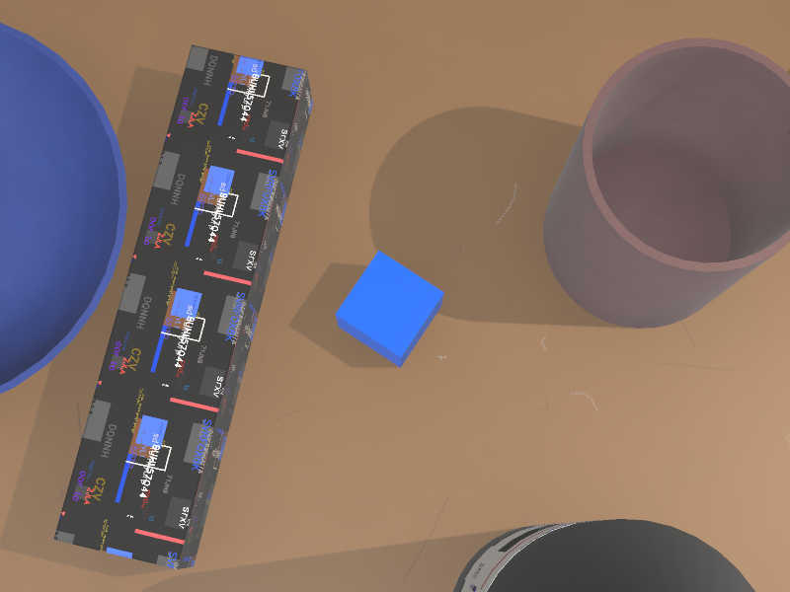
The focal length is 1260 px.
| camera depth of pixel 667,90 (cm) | 46.5 |
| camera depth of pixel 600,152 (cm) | 52.9 |
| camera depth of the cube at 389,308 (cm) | 49.2 |
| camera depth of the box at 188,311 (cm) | 48.2 |
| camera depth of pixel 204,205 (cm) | 48.9 |
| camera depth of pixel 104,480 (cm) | 47.0 |
